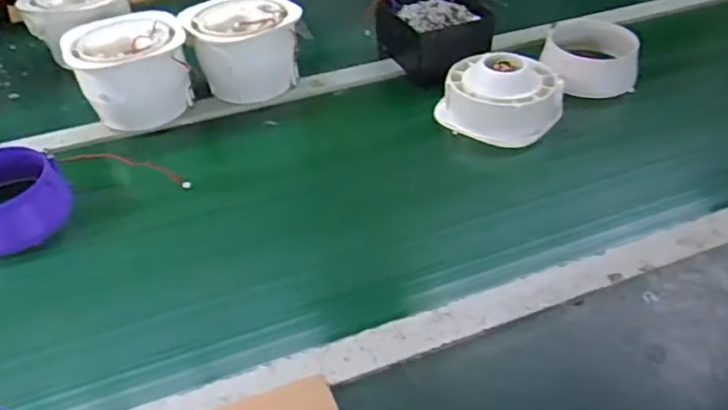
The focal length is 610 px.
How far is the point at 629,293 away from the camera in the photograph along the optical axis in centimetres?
51.9

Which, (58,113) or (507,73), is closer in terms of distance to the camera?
(507,73)

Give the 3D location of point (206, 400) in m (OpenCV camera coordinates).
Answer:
(-0.119, 0.148, 0.459)

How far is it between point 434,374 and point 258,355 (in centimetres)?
14.6

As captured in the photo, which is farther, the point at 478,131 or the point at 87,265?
the point at 478,131

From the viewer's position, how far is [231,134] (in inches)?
30.27

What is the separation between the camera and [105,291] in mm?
592

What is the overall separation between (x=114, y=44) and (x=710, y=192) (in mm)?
690

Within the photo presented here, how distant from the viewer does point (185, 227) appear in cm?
65.2

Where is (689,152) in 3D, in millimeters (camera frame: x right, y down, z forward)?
(378, -60, 703)

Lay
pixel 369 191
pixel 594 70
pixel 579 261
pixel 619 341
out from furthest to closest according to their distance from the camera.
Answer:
pixel 594 70, pixel 369 191, pixel 579 261, pixel 619 341

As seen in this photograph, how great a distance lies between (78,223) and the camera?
660 millimetres

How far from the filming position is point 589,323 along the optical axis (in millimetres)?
498

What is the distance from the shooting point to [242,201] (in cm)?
67.6

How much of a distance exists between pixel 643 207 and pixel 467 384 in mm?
287

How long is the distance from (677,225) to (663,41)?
50.6cm

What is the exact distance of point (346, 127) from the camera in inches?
30.30

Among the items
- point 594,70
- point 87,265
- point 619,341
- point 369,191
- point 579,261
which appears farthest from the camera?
point 594,70

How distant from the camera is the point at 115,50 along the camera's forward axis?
0.727 meters

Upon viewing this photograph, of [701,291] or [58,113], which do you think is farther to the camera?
[58,113]

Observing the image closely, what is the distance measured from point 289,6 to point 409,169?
27.5 centimetres

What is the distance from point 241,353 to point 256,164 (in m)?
0.280

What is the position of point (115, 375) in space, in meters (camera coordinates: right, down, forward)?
(-0.207, 0.141, 0.504)
